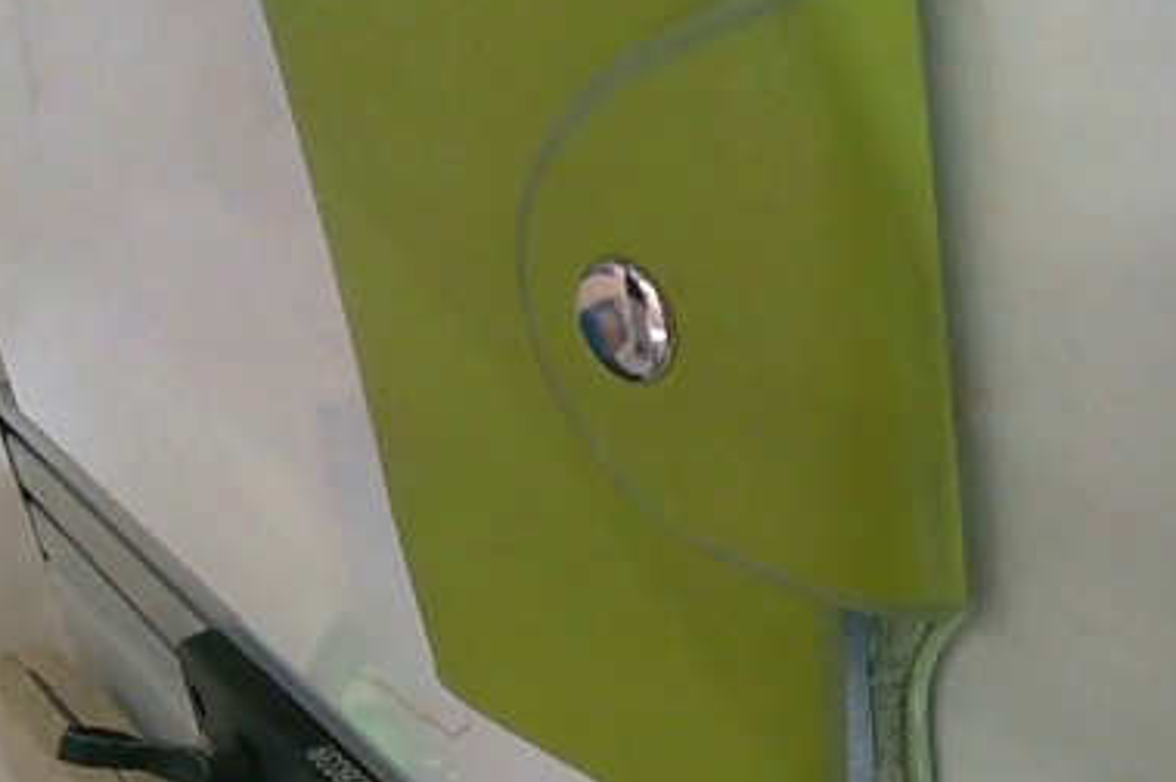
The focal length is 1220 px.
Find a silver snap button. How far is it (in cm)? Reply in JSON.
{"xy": [625, 311], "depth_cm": 9.8}
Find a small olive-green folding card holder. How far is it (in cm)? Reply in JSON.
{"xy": [556, 60], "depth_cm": 9.4}
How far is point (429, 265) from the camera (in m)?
0.121
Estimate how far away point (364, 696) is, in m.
0.237
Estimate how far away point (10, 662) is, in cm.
47.9
